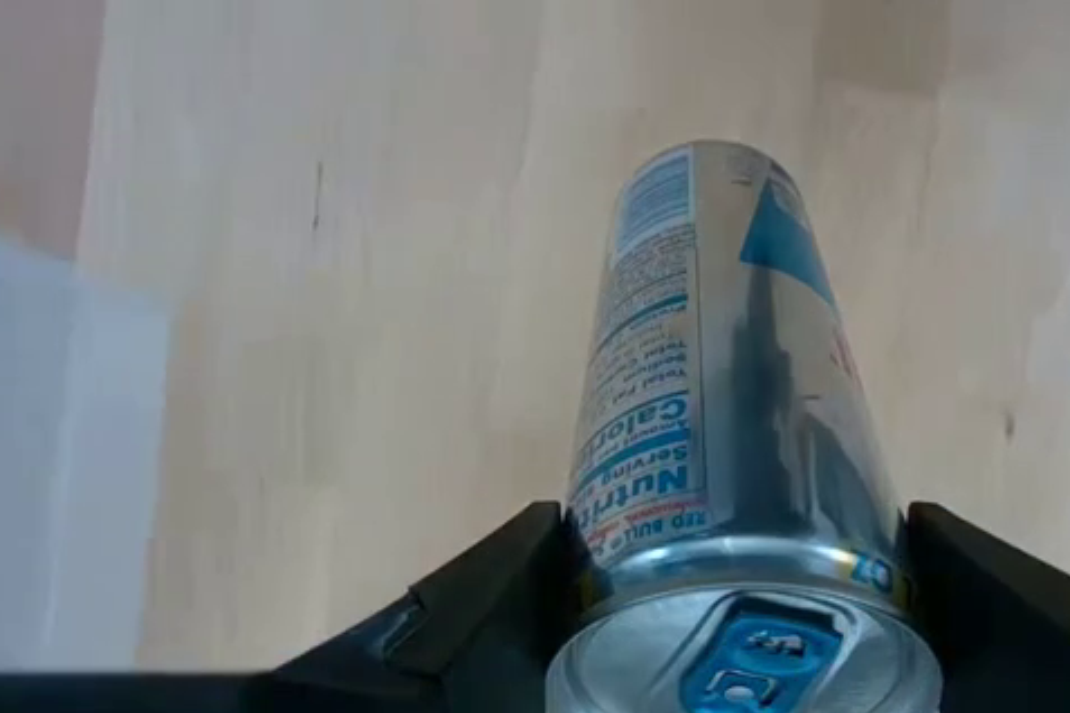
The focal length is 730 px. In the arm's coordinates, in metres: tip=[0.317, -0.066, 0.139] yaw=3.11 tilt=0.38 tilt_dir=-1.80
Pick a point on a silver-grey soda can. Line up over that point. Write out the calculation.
Silver-grey soda can: at (745, 676)
Where the gripper would land: (706, 537)
Gap right in the picture ≈ 0.002 m
Gap up in the picture ≈ -0.015 m
Picture right, in the arm's axes = (cos(yaw), sin(yaw)) = (cos(3.11), sin(3.11)) = (-1.000, 0.032)
Picture up, in the arm's axes = (-sin(yaw), cos(yaw)) = (-0.032, -1.000)
Move = gap right · picture right + gap up · picture up = 0.002 · (-1.000, 0.032) + (-0.015) · (-0.032, -1.000) = (-0.002, 0.015) m
Target = tip + move = (0.317, -0.066) + (-0.002, 0.015) = (0.315, -0.051) m
Length of the move = √((-0.002)² + 0.015²) = 0.015 m
Lined up to begin with (within 0.02 m)? 0.015 < 0.02, so yes
